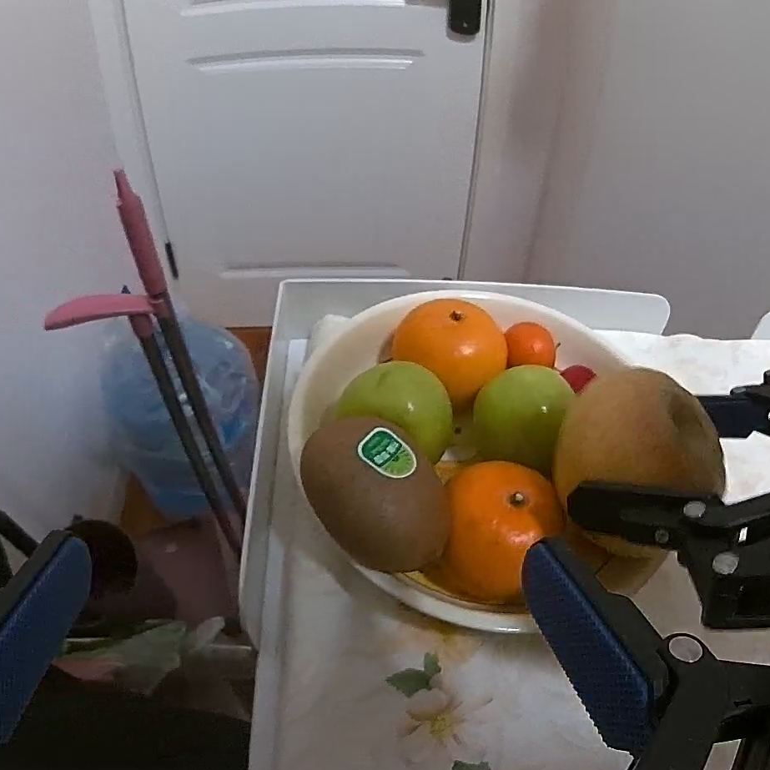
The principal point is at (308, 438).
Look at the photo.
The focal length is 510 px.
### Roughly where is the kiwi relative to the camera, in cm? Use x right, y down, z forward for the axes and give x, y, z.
(2.3, 3.6, 16.7)

